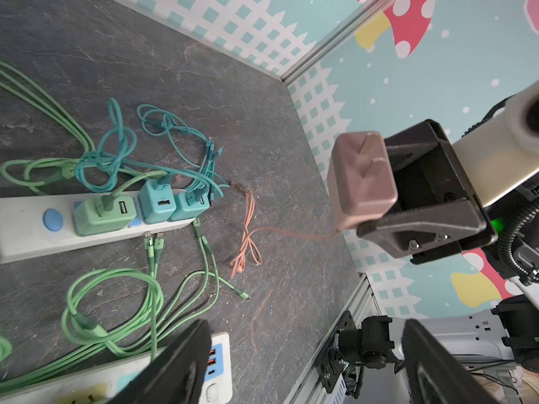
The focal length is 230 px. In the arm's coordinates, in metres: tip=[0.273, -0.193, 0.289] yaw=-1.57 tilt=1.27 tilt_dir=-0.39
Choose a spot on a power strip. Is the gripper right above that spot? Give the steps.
Power strip: at (72, 395)
Where the gripper would land: (86, 364)
Offset right in the image ≈ -0.008 m
Offset up in the image ≈ -0.023 m
Image right, in the arm's axes = (cos(yaw), sin(yaw)) = (cos(-1.57), sin(-1.57)) = (0.001, -1.000)
Image up, in the arm's axes = (-sin(yaw), cos(yaw)) = (1.000, 0.001)
Move = offset right × image right + offset up × image up = -0.008 × (0.001, -1.000) + (-0.023) × (1.000, 0.001) = (-0.023, 0.008) m
New position = tip + move = (0.273, -0.193) + (-0.023, 0.008) = (0.250, -0.185) m
Length of the move = √((-0.023)² + 0.008²) = 0.024 m
Lined up (within 0.02 m)? 0.024 ≥ 0.02, so no
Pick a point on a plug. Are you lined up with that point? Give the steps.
Plug: at (155, 195)
Where the gripper would land: (86, 364)
Offset right in the image ≈ -0.019 m, after correcting for the viewing angle (in raw pixels, the point is right of the landing spot)
Offset up in the image ≈ 0.149 m
Image right, in the arm's axes = (cos(yaw), sin(yaw)) = (cos(-1.57), sin(-1.57)) = (0.001, -1.000)
Image up, in the arm's axes = (-sin(yaw), cos(yaw)) = (1.000, 0.001)
Move = offset right × image right + offset up × image up = -0.019 × (0.001, -1.000) + 0.149 × (1.000, 0.001) = (0.149, 0.019) m
New position = tip + move = (0.273, -0.193) + (0.149, 0.019) = (0.422, -0.174) m
Length of the move = √(0.149² + 0.019²) = 0.150 m
Lined up (within 0.02 m)? 0.150 ≥ 0.02, so no
